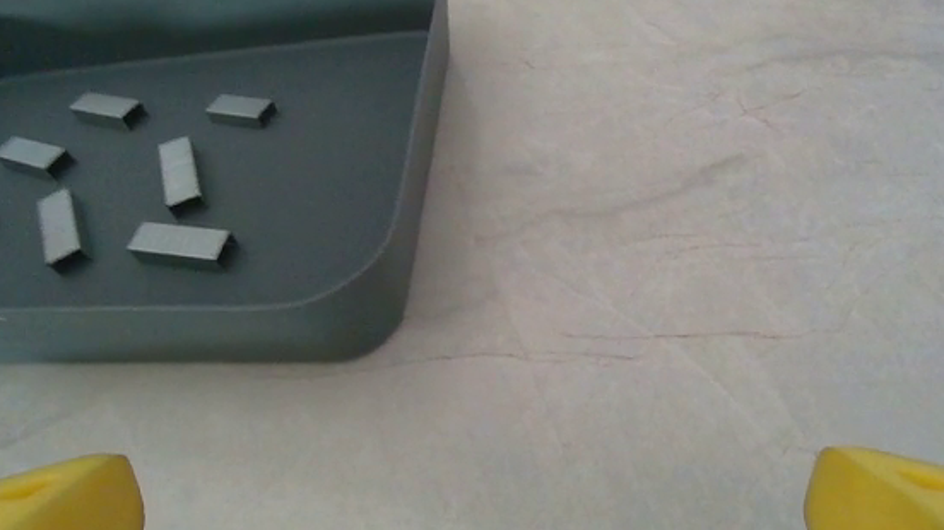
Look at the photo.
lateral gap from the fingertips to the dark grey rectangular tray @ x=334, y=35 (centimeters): 6.2 to the left
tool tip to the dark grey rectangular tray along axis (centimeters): 25.4
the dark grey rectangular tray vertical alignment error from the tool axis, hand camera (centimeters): 1.8 up
